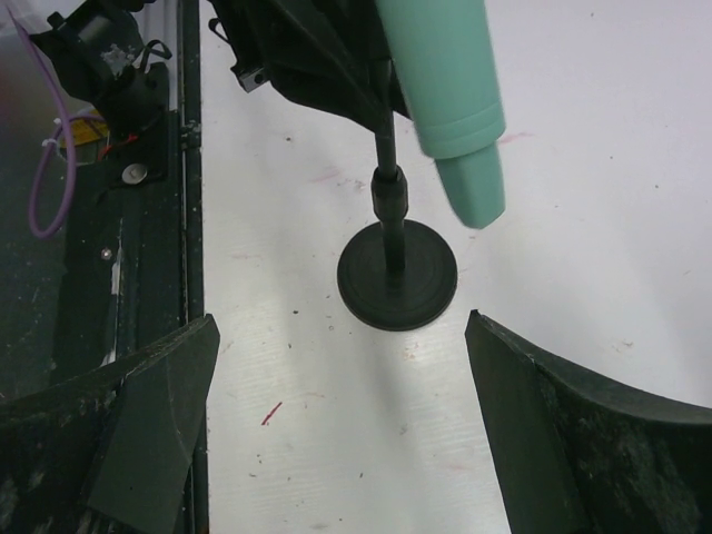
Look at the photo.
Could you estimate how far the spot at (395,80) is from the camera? approx. 21.6 centimeters
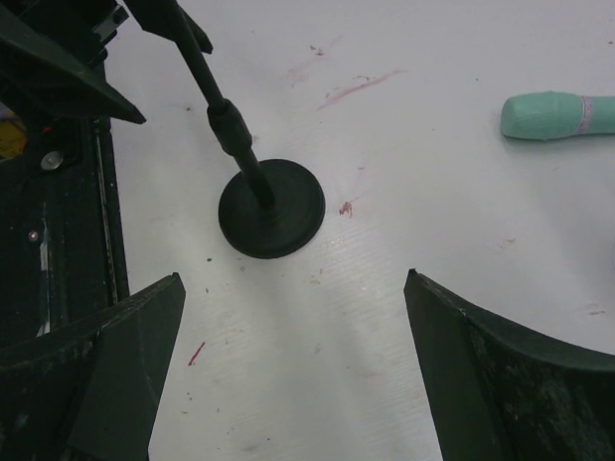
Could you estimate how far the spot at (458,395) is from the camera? approx. 9.8 centimeters
